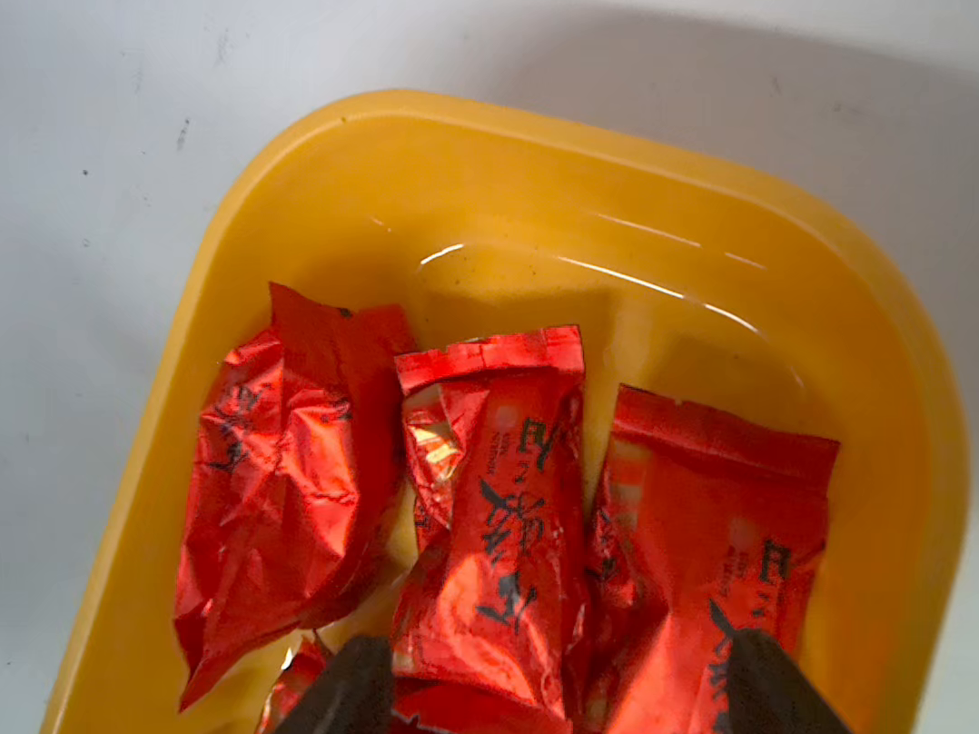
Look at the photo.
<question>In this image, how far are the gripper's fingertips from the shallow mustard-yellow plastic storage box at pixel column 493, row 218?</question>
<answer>Around 4 in</answer>
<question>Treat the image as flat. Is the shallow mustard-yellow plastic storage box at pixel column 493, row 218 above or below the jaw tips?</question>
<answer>Above</answer>
